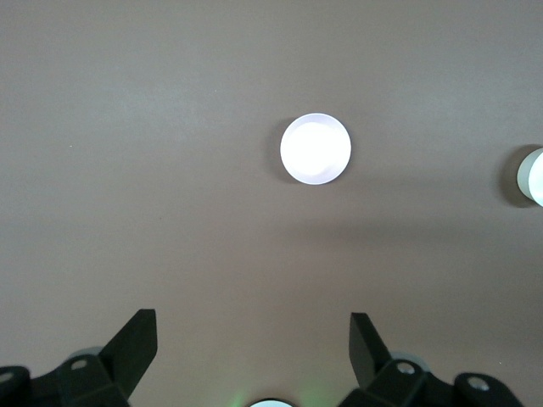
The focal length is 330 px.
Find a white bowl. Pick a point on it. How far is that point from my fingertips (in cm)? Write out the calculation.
Where the fingertips would meet: pixel (253, 331), depth ≈ 16.4 cm
White bowl: pixel (316, 143), depth ≈ 59.6 cm
Forward = object depth - fingertip depth = 59.6 - 16.4 = 43.2 cm
Right of the fingertips ≈ 8.6 cm
Down from the fingertips ≈ -17.7 cm
Distance = sqrt(forward^2 + right^2 + down^2) = sqrt(43.2^2 + 8.6^2 + (-17.7)^2) = 47.5 cm
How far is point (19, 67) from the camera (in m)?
0.571
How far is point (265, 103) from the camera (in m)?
0.584
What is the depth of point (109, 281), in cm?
64.7
